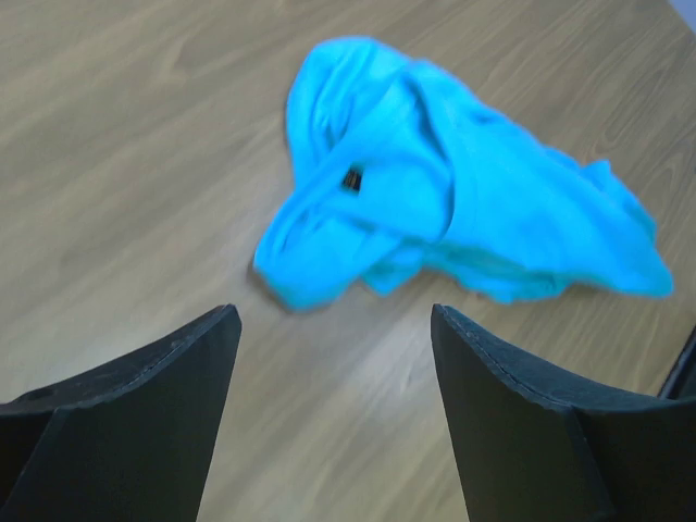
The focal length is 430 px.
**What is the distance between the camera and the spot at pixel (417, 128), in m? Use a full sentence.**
The distance from the camera to the spot at pixel (417, 128) is 0.280 m.

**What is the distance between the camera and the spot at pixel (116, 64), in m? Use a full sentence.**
The distance from the camera to the spot at pixel (116, 64) is 0.289 m.

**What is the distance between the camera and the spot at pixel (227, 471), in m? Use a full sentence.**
The distance from the camera to the spot at pixel (227, 471) is 0.258 m.

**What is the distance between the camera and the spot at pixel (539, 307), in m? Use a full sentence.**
The distance from the camera to the spot at pixel (539, 307) is 0.359 m.

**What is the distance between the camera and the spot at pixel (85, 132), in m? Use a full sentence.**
The distance from the camera to the spot at pixel (85, 132) is 0.273 m.

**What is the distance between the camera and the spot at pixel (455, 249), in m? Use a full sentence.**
The distance from the camera to the spot at pixel (455, 249) is 0.292 m.

